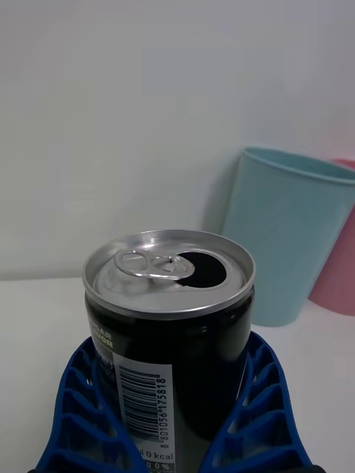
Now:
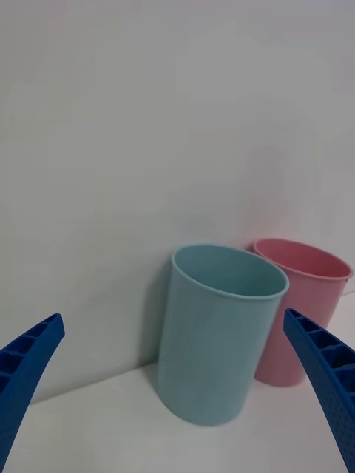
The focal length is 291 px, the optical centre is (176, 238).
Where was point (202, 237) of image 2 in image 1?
[273, 146]
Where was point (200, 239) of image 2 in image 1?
[270, 148]
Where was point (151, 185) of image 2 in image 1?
[227, 74]
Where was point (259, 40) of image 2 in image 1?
out of view
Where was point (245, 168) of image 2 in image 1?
[332, 72]
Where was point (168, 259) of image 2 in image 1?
[235, 163]
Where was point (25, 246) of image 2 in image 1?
[103, 117]
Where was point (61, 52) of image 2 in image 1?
out of view
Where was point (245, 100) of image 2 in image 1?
out of view
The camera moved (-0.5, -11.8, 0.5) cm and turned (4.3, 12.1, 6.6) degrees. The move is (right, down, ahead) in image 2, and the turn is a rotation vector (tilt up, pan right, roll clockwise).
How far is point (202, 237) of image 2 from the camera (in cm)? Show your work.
Same point in image 1: (273, 146)
Lens distortion: small
With the camera's turn undone = (273, 146) rotated by (-4.3, -12.1, -6.6) degrees = (198, 166)
Disparity in y = 166 - 237 = -71 px
Pixels from centre = 166 - 238 = -72 px
Depth = (focal length * move down - pixels from centre * move ahead) / disparity = (291 * (-11.8) - (-72) * 0.5) / (-71) = (-3433.8 - (-36)) / (-71) = -3397.8 / (-71) = 47.9 cm
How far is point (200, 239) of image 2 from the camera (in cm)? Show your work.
Same point in image 1: (270, 148)
Lens distortion: small
With the camera's turn undone = (270, 148) rotated by (-4.3, -12.1, -6.6) degrees = (196, 168)
Disparity in y = 168 - 239 = -71 px
Pixels from centre = 168 - 238 = -70 px
Depth = (focal length * move down - pixels from centre * move ahead) / disparity = (291 * (-11.8) - (-70) * 0.5) / (-71) = (-3433.8 - (-35)) / (-71) = -3398.8 / (-71) = 47.9 cm
